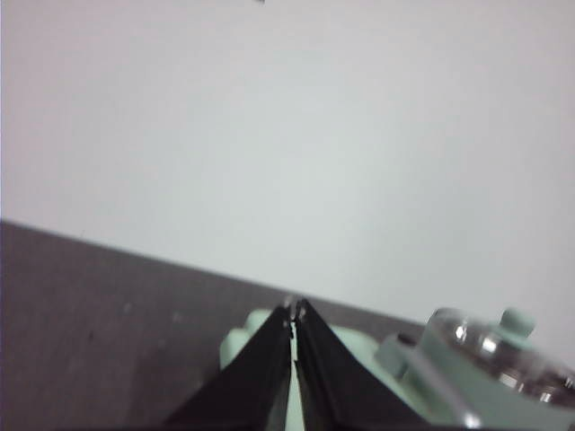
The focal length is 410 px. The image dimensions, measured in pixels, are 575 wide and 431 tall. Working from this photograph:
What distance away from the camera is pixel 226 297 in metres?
0.673

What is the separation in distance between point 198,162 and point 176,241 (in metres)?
0.147

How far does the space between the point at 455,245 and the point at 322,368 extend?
883 mm

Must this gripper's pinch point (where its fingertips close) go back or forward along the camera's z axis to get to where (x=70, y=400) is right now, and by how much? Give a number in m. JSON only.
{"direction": "forward", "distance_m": 0.227}

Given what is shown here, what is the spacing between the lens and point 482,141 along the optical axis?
84.6 cm

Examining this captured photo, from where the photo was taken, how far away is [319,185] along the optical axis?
0.777 m

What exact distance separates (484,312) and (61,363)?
2.893 feet

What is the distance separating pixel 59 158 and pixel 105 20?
0.225 m

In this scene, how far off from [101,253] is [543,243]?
36.97 inches

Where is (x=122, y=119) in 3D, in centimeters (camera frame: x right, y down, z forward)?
(-27.7, -15.5, 66.1)

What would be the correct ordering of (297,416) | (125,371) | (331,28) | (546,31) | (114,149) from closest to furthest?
(297,416) → (125,371) → (114,149) → (331,28) → (546,31)

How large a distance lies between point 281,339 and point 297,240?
0.698 m

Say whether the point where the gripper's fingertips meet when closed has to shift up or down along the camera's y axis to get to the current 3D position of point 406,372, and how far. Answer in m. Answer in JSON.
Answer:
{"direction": "down", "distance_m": 0.122}

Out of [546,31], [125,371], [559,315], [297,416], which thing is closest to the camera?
[297,416]

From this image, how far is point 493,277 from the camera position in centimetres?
94.2

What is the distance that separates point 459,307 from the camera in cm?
93.8

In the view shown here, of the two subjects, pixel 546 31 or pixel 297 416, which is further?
pixel 546 31

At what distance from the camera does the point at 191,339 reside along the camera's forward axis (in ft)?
1.683

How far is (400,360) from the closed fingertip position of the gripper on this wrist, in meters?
0.316

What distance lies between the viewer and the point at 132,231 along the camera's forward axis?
70.5 cm

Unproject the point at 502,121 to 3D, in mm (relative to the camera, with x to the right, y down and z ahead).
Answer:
(430, -195, 846)

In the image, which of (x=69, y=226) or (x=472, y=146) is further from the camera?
(x=472, y=146)

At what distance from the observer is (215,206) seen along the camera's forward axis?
0.734 m

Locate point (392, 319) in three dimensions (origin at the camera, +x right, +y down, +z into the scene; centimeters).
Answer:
(20.8, 21.9, 86.7)

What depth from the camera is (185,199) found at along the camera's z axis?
2.353ft

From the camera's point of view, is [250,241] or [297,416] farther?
[250,241]

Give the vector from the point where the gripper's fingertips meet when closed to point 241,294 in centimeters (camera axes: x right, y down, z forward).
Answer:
(-9.3, 10.7, 58.9)
